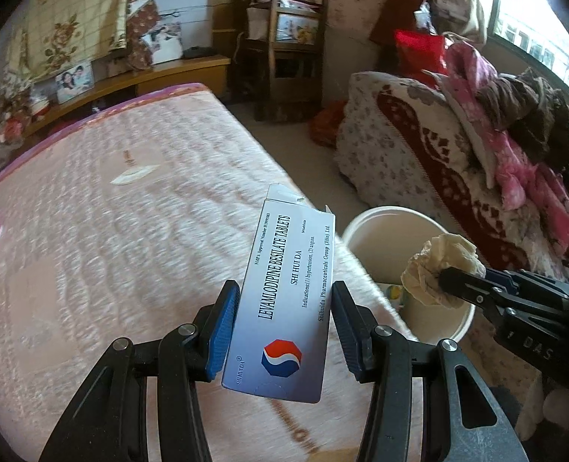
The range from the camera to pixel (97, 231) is 19.6 cm.
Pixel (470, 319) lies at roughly 25.6 cm from the camera.
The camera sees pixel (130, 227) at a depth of 20.5 cm.
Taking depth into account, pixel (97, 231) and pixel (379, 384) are 28.0 cm apart.
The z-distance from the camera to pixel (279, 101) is 117.0 cm.
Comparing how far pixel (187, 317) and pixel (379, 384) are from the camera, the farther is pixel (187, 317).
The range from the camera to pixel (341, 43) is 105.6 cm.
